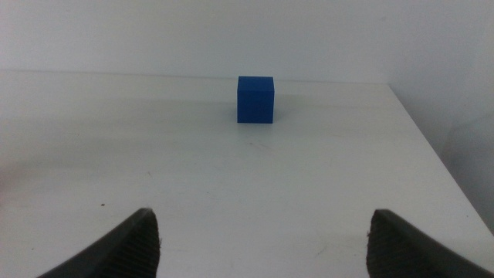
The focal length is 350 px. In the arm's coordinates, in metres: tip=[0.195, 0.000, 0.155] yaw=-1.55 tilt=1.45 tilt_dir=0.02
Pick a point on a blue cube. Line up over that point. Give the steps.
Blue cube: pixel (255, 99)
Going straight down, the gripper lands: below the picture
Offset right in the picture ≈ 0.005 m
Offset up in the picture ≈ 0.356 m
Picture right, in the arm's axes = (cos(yaw), sin(yaw)) = (cos(-1.55), sin(-1.55)) = (0.021, -1.000)
Picture up, in the arm's axes = (-sin(yaw), cos(yaw)) = (1.000, 0.021)
Move = offset right × picture right + offset up × picture up = 0.005 × (0.021, -1.000) + 0.356 × (1.000, 0.021) = (0.356, 0.002) m
Target = tip + move = (0.195, 0.000) + (0.356, 0.002) = (0.551, 0.002) m
Distance to move = √(0.356² + 0.002²) = 0.356 m
Lined up before moving (within 0.02 m)? 0.356 ≥ 0.02, so no
